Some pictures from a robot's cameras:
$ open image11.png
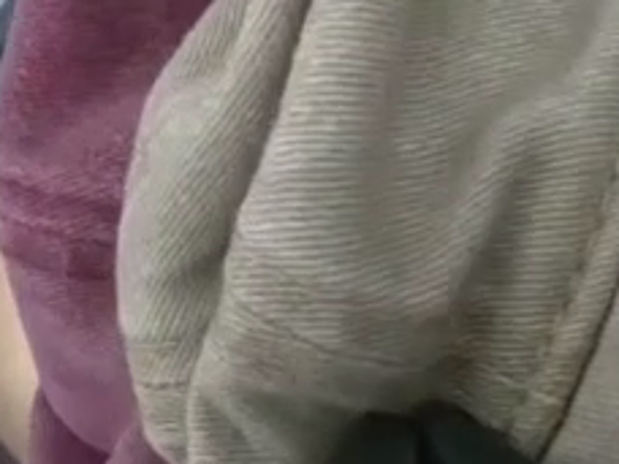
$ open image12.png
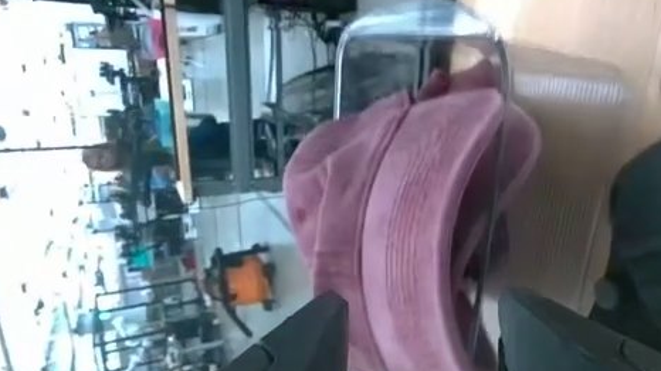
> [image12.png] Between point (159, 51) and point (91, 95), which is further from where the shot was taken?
point (91, 95)
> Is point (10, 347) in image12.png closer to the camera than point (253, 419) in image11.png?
nope
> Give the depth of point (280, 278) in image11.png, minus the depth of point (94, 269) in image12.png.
-426.8 centimeters
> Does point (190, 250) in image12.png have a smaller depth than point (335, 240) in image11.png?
nope
